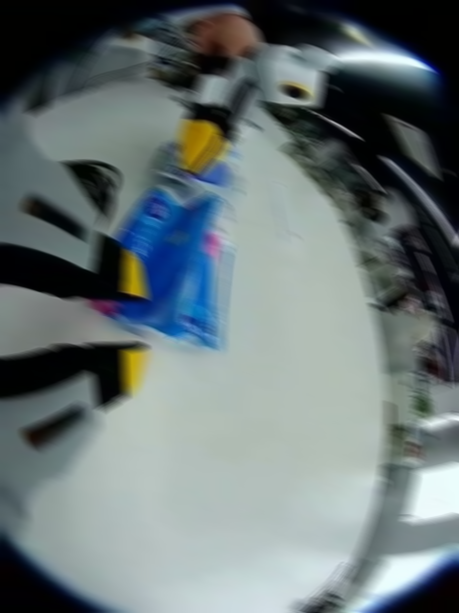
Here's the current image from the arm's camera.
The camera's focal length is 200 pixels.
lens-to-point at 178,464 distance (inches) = 4.6
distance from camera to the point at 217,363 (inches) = 6.6
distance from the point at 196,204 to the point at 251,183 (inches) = 9.2
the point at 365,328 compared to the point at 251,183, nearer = point at 251,183
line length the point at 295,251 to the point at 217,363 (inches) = 9.9
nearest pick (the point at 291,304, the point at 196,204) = point at 196,204
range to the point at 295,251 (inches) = 12.9
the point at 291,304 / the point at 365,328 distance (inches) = 15.8
